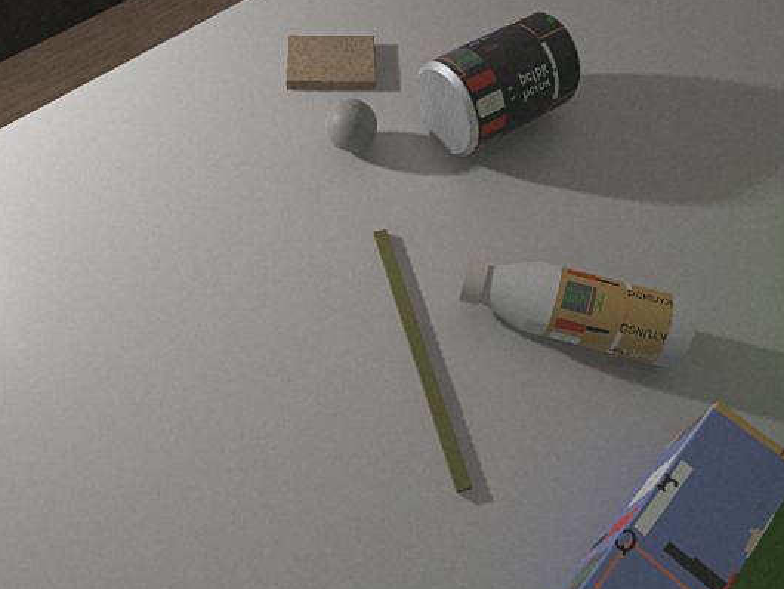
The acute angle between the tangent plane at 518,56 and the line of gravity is 70 deg.
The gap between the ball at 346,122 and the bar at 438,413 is 7.2 cm.
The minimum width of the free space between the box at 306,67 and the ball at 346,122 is 4.1 cm.
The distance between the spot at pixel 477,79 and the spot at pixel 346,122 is 9.9 cm.
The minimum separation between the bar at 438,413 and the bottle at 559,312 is 3.1 cm.
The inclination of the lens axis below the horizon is 58 deg.
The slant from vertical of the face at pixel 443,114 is 0 deg.
